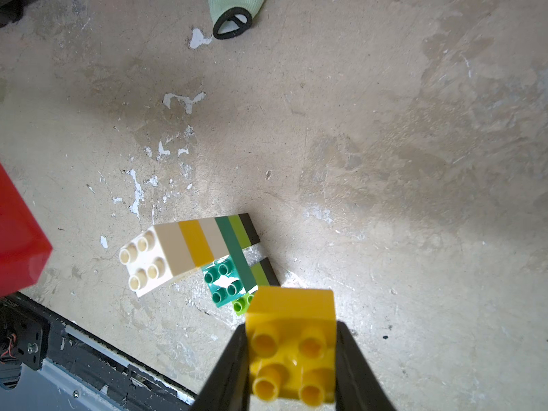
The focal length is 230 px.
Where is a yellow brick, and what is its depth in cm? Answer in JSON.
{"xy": [290, 315], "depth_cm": 7.9}
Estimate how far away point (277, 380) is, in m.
0.078
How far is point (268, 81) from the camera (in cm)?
23.6
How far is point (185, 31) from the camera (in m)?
0.267
